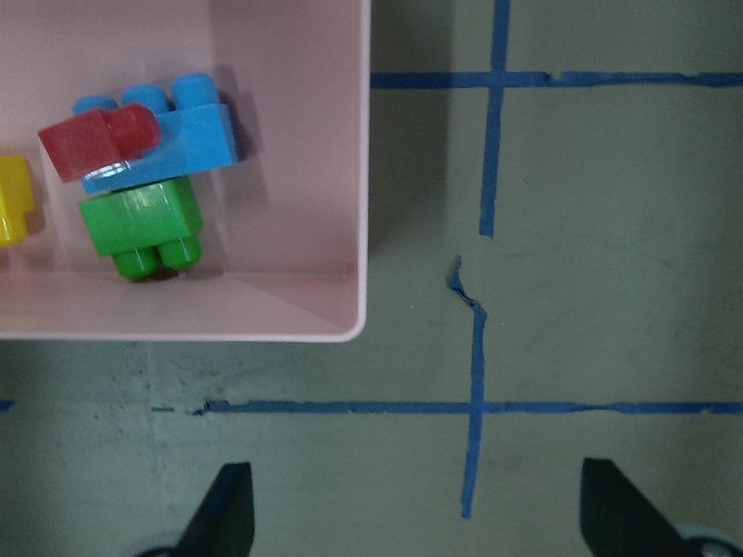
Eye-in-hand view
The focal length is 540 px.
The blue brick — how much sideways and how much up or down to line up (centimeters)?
left: 11.9 / up: 12.0
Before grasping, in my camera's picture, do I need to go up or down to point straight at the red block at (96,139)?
up
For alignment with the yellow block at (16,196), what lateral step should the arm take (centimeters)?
left: 25.0
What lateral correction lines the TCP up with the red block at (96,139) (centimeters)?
left: 17.0
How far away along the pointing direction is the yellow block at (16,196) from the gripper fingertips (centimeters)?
20.7
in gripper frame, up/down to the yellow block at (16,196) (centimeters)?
up: 9.0
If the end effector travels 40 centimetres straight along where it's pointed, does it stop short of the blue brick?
No
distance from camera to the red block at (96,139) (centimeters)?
30.7
